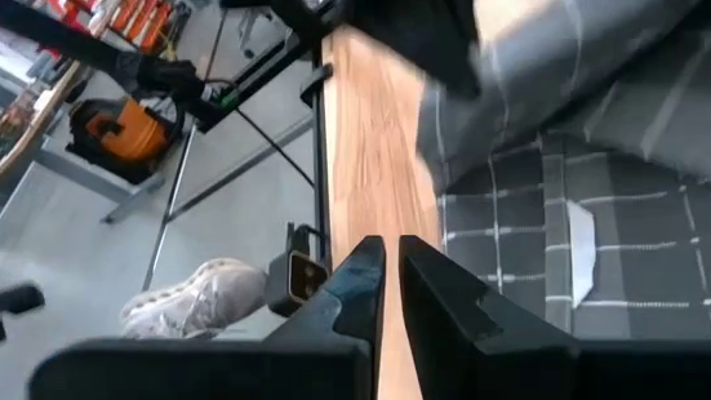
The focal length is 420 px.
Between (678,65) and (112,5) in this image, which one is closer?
(678,65)

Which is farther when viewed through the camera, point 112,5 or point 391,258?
point 112,5

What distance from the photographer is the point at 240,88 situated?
0.71m

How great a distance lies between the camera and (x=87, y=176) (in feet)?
9.29

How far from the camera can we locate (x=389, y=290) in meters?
0.32

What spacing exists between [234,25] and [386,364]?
384.0 centimetres

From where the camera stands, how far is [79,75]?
8.766 ft

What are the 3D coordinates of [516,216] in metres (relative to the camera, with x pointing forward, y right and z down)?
(0.273, 0.106, 0.010)

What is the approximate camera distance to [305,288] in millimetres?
329

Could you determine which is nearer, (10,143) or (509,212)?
(509,212)

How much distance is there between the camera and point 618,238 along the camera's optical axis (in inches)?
9.10

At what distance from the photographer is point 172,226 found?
2.39m

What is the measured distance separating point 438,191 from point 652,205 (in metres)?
0.14

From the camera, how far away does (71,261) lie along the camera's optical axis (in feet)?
10.24

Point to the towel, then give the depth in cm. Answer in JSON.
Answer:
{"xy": [612, 253], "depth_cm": 22.9}

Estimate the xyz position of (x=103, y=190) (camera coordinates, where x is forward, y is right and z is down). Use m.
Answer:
(2.920, -1.782, -0.070)

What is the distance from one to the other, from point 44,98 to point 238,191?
59.86 inches
